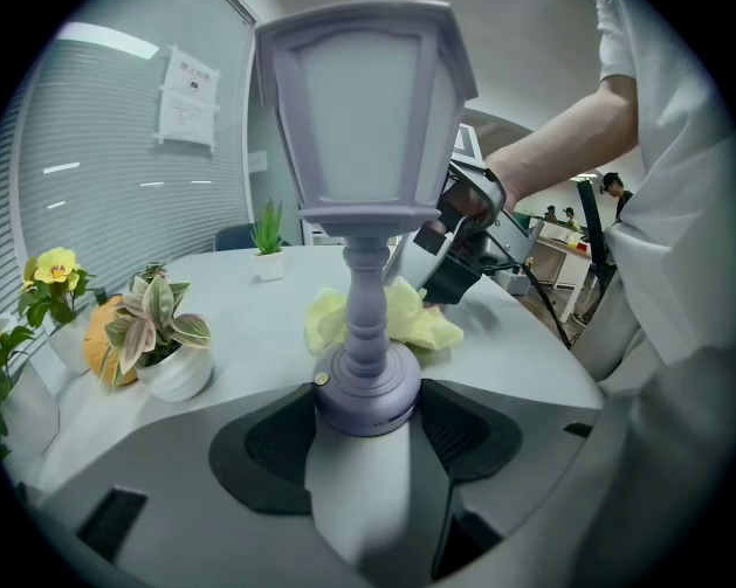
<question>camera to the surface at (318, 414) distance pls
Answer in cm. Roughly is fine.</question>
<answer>11 centimetres</answer>
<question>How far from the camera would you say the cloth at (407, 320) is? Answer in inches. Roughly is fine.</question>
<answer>5 inches</answer>
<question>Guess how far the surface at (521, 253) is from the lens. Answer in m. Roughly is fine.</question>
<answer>0.12 metres</answer>
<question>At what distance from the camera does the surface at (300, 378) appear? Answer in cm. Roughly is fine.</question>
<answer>12 centimetres</answer>
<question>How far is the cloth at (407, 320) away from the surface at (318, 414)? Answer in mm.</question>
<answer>93 millimetres</answer>
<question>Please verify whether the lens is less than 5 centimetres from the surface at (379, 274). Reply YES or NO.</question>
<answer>NO</answer>
